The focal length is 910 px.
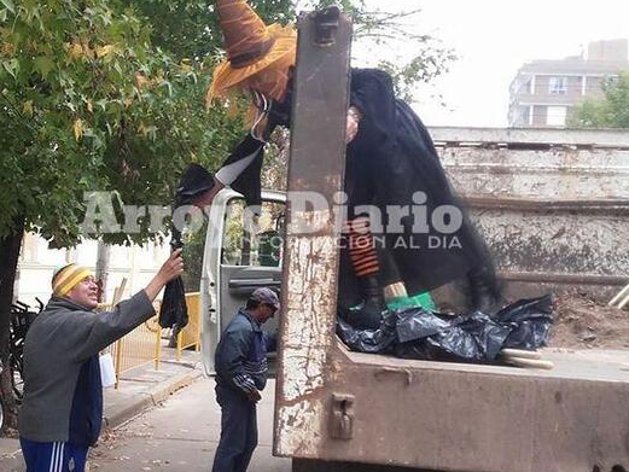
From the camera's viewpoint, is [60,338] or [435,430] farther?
[60,338]

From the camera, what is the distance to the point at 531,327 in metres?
3.41

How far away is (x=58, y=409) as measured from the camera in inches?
161

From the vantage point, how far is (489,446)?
8.92 feet

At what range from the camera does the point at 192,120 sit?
25.6 ft

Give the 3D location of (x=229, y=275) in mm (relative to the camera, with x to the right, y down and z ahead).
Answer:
(-747, 352, 8020)

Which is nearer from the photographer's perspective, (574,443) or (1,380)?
(574,443)

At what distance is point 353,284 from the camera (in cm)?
367

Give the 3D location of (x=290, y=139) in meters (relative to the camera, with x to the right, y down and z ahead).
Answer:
(-0.08, -0.31, 2.90)

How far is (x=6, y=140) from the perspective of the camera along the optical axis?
663 cm

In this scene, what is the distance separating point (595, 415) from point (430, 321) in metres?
0.70

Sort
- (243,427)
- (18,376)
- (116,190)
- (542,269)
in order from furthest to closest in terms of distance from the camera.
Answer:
(18,376) → (116,190) → (243,427) → (542,269)

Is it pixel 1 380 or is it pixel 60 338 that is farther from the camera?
pixel 1 380

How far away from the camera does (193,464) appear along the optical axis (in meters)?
8.02

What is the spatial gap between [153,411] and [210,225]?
12.8 ft

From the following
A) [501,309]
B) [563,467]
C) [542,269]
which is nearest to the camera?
[563,467]

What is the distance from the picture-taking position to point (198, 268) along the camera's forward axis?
1663 cm

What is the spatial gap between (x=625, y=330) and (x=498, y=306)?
739mm

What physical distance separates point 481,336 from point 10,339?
6444mm

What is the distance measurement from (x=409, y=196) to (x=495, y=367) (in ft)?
3.17

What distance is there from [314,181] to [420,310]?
85cm

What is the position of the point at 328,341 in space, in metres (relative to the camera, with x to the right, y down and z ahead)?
(0.04, 0.32, 2.82)

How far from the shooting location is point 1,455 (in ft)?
23.3
